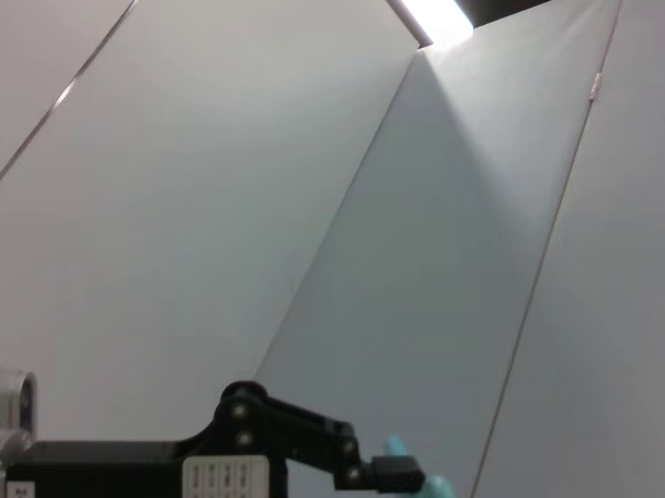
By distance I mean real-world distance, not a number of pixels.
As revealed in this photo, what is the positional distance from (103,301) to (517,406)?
48.1cm

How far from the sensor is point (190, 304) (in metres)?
0.86

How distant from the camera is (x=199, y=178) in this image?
87.6 cm

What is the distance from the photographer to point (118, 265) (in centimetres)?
80.2

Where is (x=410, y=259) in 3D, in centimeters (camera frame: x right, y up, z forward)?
(9.9, -1.4, 83.8)

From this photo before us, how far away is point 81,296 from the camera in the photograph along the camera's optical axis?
2.532 ft

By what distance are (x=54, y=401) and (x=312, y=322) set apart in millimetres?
328

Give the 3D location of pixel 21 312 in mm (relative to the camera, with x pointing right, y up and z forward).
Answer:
(-336, -69, 729)

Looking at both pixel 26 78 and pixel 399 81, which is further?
pixel 399 81

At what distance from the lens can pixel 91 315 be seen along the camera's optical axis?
2.554ft

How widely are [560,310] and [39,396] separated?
555mm

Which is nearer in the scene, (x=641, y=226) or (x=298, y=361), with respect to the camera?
(x=641, y=226)

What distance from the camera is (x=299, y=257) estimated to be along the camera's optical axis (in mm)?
979

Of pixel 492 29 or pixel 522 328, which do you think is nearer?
pixel 522 328

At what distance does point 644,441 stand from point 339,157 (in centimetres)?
64.0

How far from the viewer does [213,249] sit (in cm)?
88.5

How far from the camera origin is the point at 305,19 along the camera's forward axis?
997 millimetres
